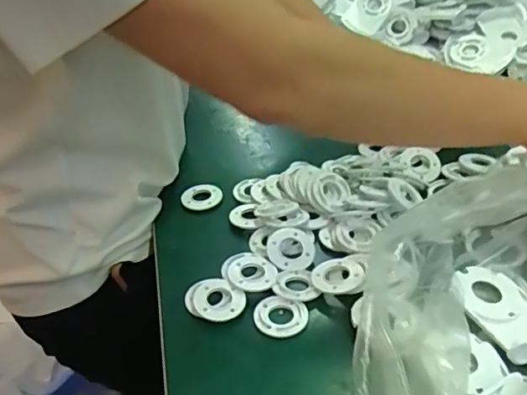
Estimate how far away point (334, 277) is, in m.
0.437
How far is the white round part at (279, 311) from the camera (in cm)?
42.6
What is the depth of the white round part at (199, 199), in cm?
56.4
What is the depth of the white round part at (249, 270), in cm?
46.2
